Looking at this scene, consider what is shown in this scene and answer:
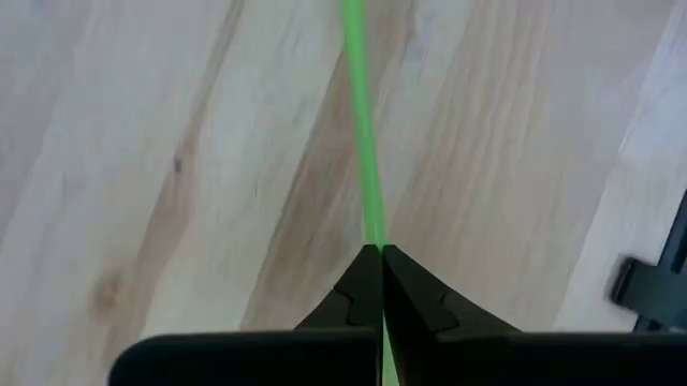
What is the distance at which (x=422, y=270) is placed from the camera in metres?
0.085

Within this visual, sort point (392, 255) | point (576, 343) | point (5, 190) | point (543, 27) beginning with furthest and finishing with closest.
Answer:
point (543, 27), point (5, 190), point (392, 255), point (576, 343)

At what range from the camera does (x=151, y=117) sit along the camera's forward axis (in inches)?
5.24

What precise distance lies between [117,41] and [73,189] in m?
0.058

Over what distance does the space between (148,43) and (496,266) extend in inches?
6.78

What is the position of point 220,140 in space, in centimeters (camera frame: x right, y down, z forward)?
(-5.0, -2.2, 13.8)

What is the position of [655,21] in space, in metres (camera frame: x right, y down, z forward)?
(0.145, -0.082, 0.162)

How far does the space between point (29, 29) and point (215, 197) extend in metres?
0.088

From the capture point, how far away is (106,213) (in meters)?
0.133

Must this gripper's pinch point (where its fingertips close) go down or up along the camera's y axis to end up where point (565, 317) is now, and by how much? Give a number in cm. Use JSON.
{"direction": "down", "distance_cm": 3.9}

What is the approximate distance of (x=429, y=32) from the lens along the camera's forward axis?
0.481ft

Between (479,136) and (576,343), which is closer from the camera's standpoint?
(576,343)

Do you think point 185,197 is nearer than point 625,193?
Yes

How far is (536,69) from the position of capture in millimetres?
155

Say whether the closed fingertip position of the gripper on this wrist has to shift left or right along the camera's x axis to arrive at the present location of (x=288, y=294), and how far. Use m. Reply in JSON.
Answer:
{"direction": "left", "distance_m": 0.034}

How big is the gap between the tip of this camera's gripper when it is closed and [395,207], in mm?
44

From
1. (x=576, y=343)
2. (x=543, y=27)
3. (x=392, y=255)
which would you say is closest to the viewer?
(x=576, y=343)

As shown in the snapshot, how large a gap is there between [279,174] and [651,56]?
0.181 meters

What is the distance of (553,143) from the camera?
6.24 inches

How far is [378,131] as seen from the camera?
146 mm

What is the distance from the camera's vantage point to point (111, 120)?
0.430 feet

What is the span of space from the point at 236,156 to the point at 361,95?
56 millimetres

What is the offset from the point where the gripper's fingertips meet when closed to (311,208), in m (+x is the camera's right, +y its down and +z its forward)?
(-0.024, -0.014, 0.035)

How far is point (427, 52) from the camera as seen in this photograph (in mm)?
147

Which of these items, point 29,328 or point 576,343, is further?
point 29,328

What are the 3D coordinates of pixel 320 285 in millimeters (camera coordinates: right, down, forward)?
(-11, 38, 148)

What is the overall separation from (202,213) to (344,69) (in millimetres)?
82
